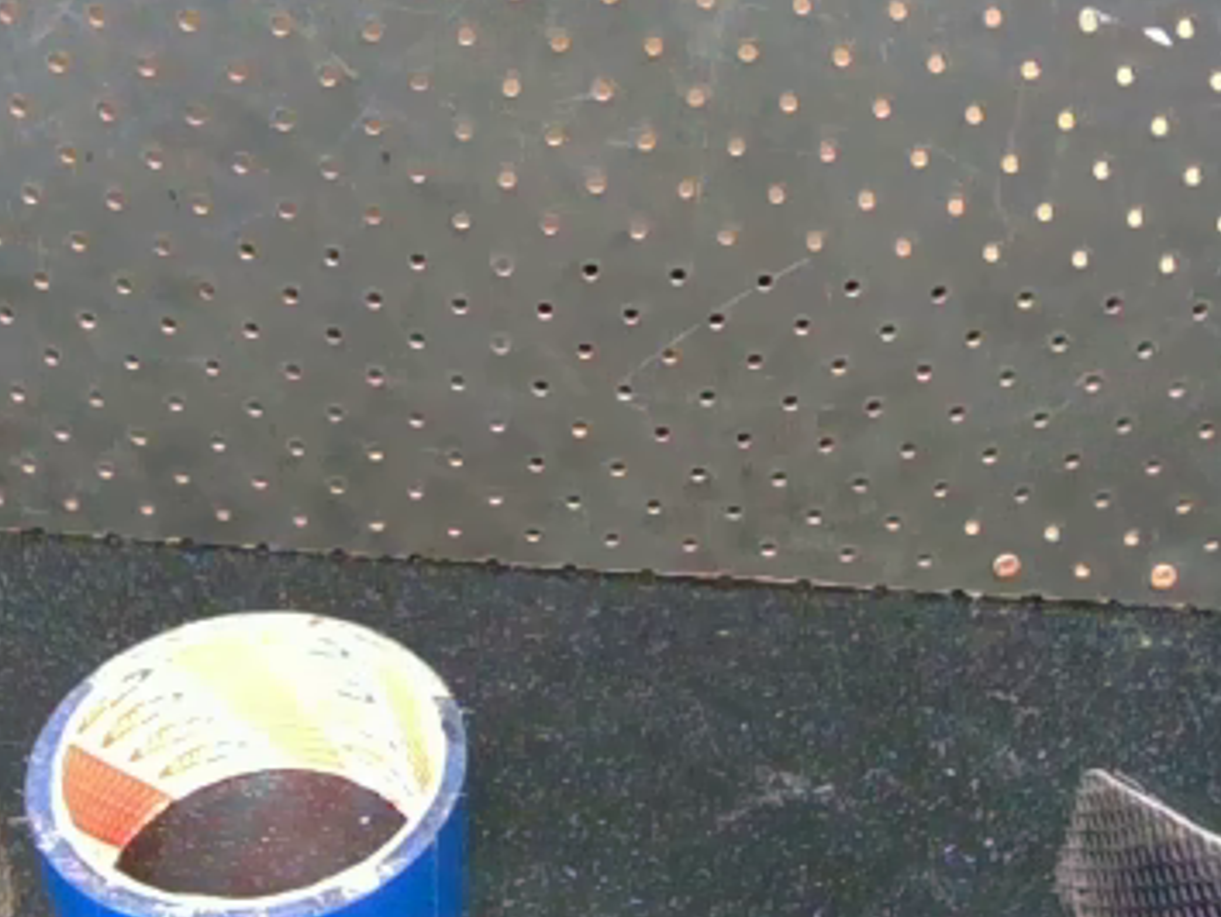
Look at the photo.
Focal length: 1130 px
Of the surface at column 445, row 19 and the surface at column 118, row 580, the surface at column 118, row 580 is lower.
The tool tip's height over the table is 154 millimeters.
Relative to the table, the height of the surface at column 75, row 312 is 81 millimeters.
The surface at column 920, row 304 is 100 millimeters above the table.
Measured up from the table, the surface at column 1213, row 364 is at 87 millimeters.
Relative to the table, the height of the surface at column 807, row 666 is 0 millimeters.
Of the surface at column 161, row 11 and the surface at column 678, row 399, the surface at column 161, row 11 is higher.
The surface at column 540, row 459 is 41 millimeters above the table.
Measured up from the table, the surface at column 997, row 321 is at 96 millimeters.
